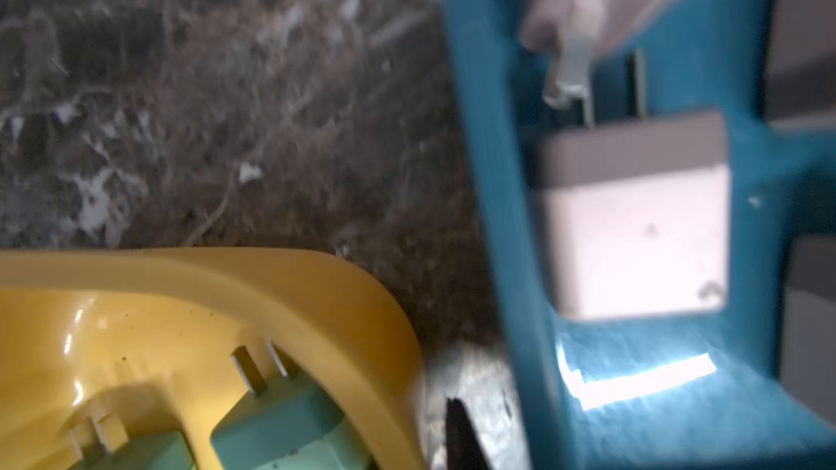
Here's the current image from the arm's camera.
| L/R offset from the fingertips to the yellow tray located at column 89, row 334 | Left: 0.13 metres |
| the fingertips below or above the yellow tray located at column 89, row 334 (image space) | Below |
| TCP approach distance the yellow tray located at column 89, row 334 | 0.03 metres |
